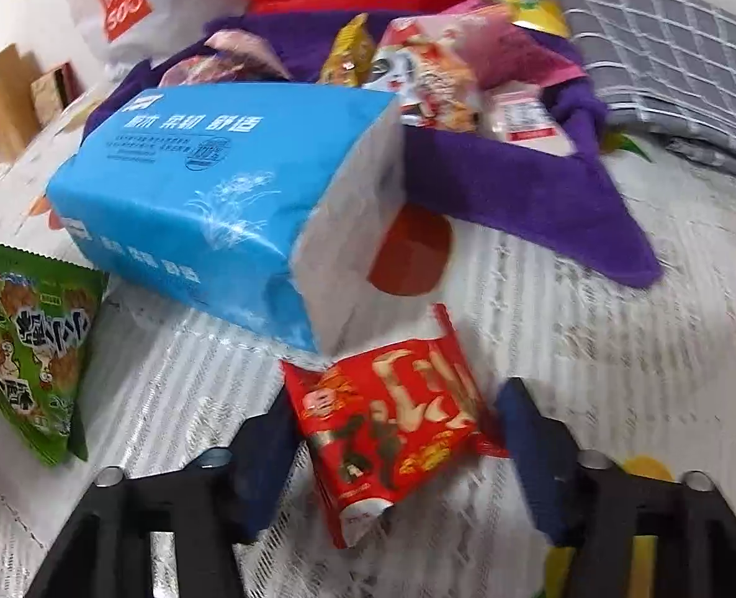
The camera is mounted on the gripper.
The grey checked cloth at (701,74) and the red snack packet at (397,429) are 14.9 in apart.
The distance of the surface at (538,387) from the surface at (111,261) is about 7.4 in.
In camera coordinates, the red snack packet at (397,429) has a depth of 3.9 in.
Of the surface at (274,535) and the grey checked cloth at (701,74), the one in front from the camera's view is the surface at (274,535).
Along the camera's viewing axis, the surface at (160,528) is 2.5 in out.
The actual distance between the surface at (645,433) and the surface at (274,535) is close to 5.1 in.
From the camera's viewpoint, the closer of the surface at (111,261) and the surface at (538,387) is the surface at (538,387).
